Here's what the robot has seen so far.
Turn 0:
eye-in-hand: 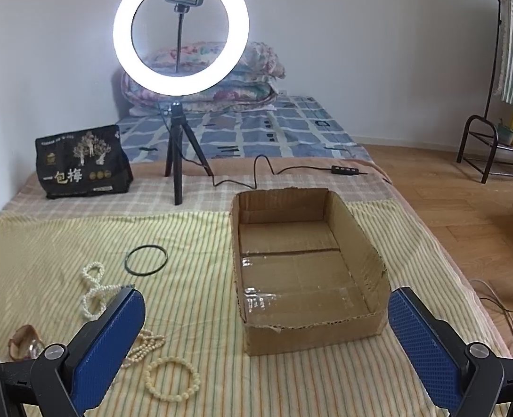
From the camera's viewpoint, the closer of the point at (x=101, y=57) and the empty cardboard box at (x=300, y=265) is the empty cardboard box at (x=300, y=265).
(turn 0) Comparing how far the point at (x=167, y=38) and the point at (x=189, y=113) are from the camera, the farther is the point at (x=167, y=38).
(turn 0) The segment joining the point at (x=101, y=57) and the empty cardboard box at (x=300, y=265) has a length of 117.7 cm.
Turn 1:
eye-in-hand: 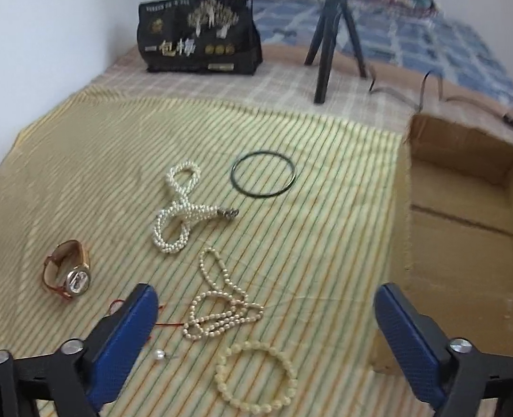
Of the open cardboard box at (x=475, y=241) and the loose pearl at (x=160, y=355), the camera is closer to the loose pearl.
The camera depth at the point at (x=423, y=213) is 25.7 cm.
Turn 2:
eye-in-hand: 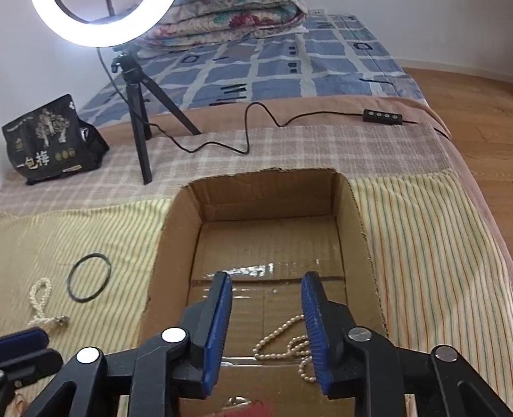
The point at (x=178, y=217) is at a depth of 28.6 cm.
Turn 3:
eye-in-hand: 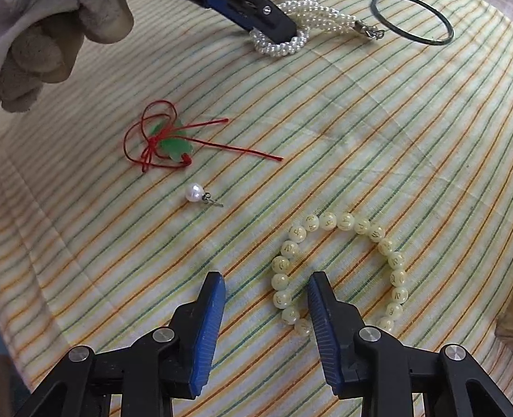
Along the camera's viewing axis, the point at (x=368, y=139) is 13.3 cm out.
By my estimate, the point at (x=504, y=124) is 12.6 cm from the camera.
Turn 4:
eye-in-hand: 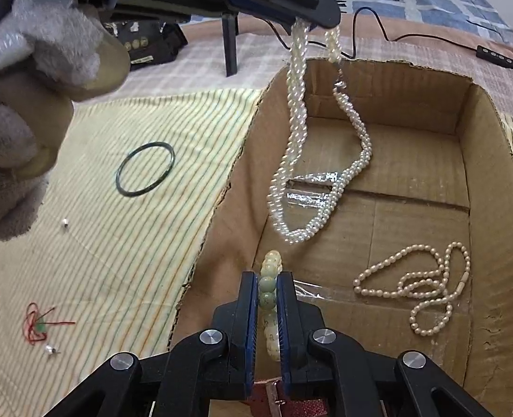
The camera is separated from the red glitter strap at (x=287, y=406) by 9.8 cm.
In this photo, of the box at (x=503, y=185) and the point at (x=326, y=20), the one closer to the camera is the point at (x=326, y=20).
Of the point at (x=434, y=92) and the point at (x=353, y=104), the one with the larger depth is the point at (x=353, y=104).
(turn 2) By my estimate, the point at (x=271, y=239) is 30.4 cm from the camera.
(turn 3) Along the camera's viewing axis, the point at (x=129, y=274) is 12.4 cm out.
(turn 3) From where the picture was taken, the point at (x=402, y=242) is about 11.6 cm away.
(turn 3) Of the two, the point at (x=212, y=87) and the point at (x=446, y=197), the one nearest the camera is the point at (x=446, y=197).
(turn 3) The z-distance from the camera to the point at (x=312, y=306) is 10.6 cm.
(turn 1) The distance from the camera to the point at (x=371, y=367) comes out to 18.3 cm.
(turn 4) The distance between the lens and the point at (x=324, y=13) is 11.0 cm.
